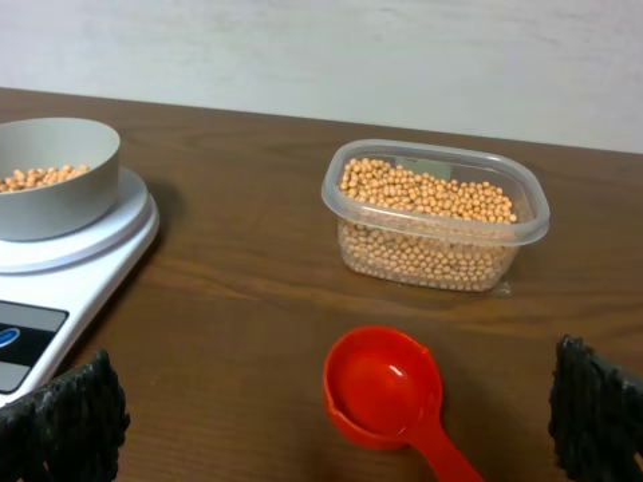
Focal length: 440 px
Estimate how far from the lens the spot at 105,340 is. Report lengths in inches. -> 11.2 in
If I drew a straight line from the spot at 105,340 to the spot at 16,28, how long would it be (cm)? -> 53.4 cm
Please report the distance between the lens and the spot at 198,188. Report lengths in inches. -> 17.3 in
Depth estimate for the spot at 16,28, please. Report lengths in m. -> 0.583 m
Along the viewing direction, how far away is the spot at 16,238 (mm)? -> 294 mm
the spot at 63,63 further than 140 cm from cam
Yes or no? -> no
